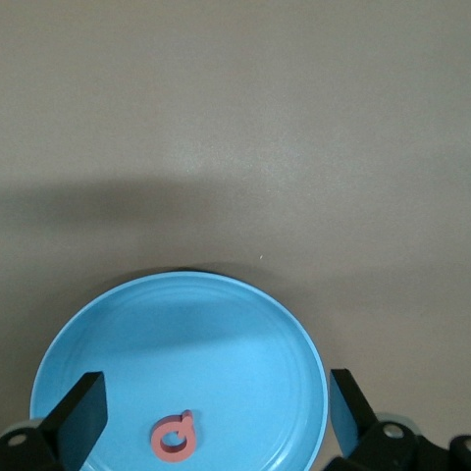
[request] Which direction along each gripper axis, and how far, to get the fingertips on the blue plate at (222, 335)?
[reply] Left: 3 millimetres, down: 22 millimetres, forward: 103 millimetres
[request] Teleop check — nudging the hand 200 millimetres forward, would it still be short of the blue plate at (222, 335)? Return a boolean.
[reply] False
